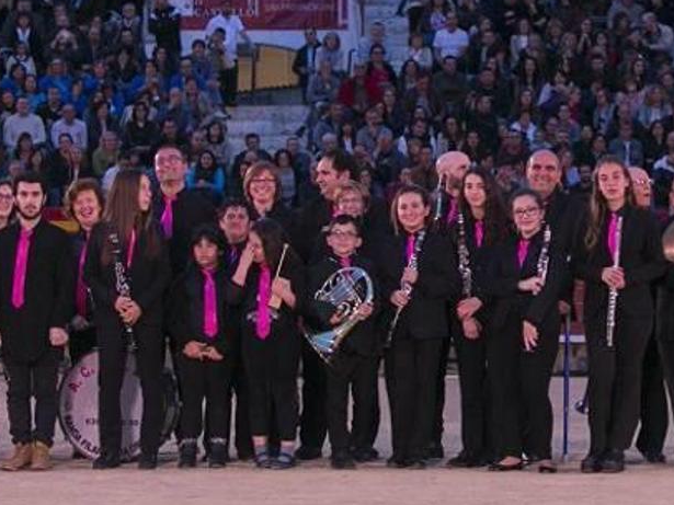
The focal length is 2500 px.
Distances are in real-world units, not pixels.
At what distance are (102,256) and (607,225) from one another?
311 centimetres

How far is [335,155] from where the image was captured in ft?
52.5

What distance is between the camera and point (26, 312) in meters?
15.3

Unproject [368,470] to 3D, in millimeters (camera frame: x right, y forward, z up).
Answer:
(194, 15233, -1331)

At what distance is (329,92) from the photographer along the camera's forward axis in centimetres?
2994

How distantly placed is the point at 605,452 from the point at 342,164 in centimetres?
250

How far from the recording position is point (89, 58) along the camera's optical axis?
3054 cm

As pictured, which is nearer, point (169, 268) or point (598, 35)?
point (169, 268)

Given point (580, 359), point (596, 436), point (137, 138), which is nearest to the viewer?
point (596, 436)

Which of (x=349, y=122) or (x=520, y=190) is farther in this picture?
(x=349, y=122)

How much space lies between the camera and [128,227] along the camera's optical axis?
608 inches

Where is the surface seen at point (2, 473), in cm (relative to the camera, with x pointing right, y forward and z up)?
(-203, 1514, -134)

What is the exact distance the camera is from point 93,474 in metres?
15.0

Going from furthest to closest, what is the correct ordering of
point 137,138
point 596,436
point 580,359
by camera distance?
point 137,138, point 580,359, point 596,436

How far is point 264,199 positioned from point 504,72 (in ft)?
46.3

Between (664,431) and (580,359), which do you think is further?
(580,359)

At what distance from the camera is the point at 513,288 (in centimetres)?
1511

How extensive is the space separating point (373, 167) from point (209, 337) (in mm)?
11215

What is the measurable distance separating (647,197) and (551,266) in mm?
997

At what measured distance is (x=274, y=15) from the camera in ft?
105

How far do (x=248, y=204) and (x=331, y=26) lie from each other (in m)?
16.6

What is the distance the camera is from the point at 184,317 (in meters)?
15.6

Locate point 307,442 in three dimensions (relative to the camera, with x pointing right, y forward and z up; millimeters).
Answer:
(-190, 16016, -1216)
